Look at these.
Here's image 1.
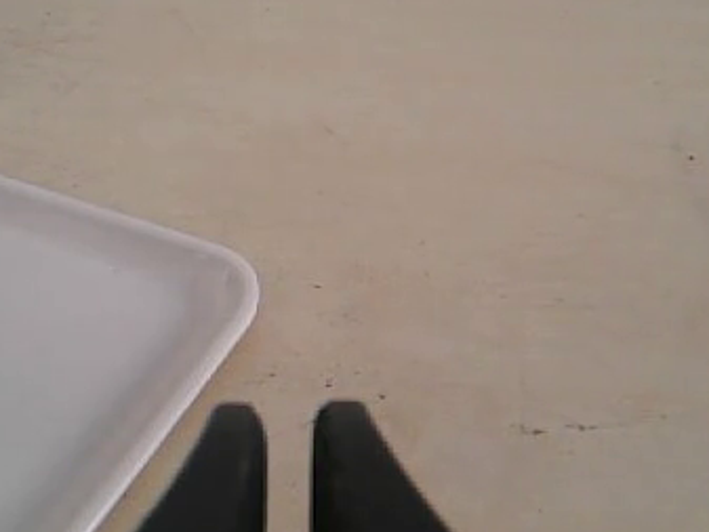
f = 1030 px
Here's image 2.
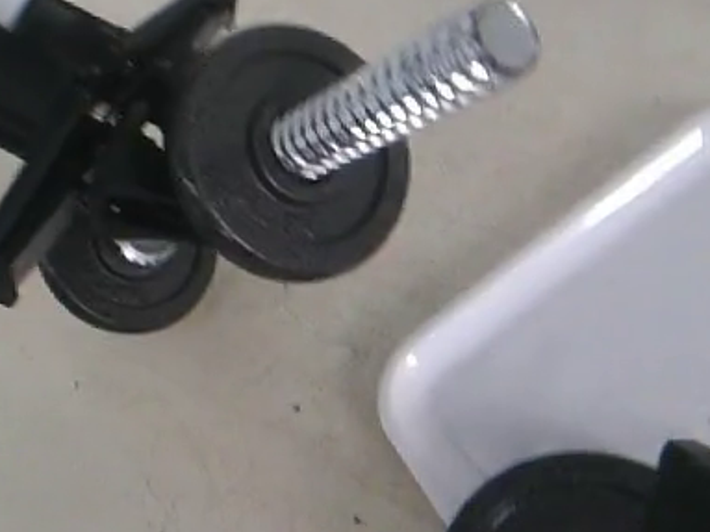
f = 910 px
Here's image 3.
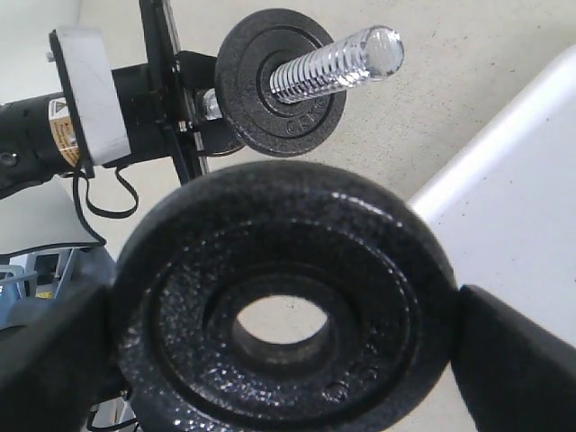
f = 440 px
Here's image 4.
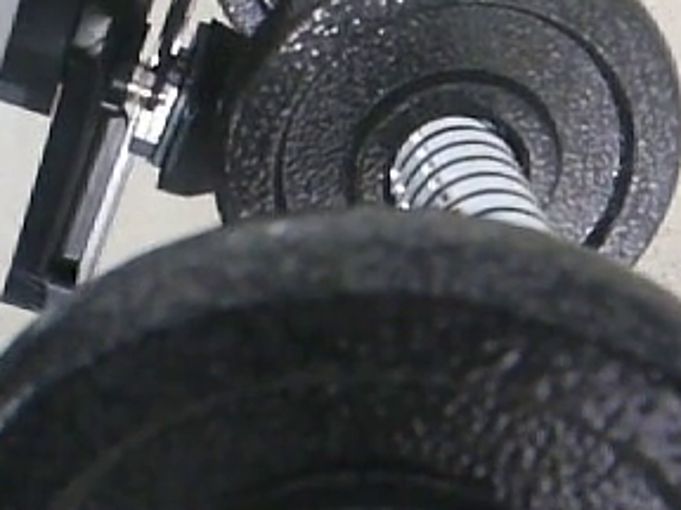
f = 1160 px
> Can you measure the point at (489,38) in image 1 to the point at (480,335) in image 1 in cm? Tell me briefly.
Somewhere around 24.2 centimeters.
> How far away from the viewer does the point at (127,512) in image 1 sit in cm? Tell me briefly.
Approximately 32.0 centimeters.
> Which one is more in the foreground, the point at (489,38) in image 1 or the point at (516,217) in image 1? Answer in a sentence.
That would be the point at (516,217) in image 1.
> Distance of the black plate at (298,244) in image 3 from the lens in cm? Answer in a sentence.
It's 9.0 centimeters away.
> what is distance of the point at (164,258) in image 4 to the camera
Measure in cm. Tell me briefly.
Close to 9.0 centimeters.
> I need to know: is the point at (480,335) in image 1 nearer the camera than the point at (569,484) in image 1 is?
No.
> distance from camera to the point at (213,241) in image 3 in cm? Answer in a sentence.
Its depth is about 8.9 centimeters.
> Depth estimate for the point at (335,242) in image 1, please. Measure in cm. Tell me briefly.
Roughly 42.6 centimeters.
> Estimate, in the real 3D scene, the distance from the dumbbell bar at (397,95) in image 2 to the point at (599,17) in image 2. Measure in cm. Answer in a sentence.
They're about 24.0 centimeters apart.
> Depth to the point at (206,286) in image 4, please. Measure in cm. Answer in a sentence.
That's 8.7 centimeters.
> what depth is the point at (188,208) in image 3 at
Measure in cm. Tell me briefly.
Somewhere near 8.8 centimeters.
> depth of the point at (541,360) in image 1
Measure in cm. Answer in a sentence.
The point at (541,360) in image 1 sits about 37.5 centimeters away.
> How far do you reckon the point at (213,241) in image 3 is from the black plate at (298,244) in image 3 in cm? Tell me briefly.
About 1.7 centimeters.
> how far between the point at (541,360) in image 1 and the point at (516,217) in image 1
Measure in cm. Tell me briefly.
About 8.5 centimeters apart.
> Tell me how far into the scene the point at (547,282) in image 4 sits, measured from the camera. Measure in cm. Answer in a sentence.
I'd estimate 8.7 centimeters.
